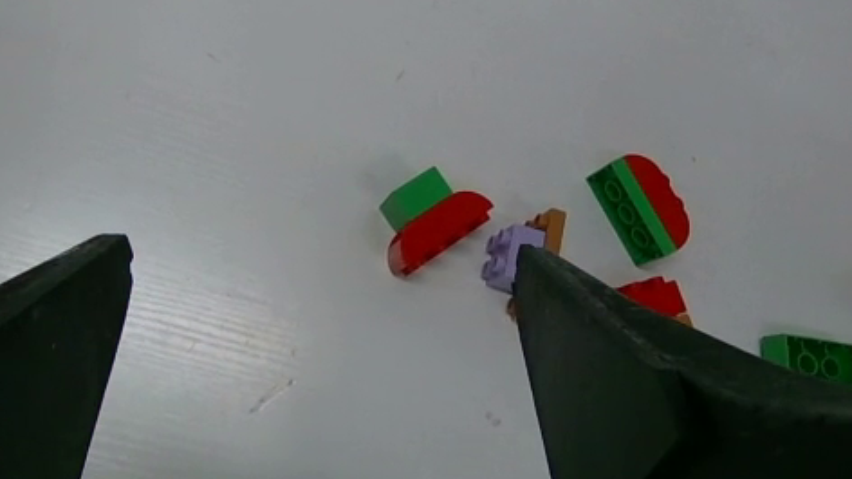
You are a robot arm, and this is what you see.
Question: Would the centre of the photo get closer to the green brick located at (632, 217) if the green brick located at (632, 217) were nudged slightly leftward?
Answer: Yes

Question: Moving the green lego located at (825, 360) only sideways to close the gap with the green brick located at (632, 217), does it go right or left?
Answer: Left

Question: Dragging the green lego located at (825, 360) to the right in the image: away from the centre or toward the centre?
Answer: Away from the centre

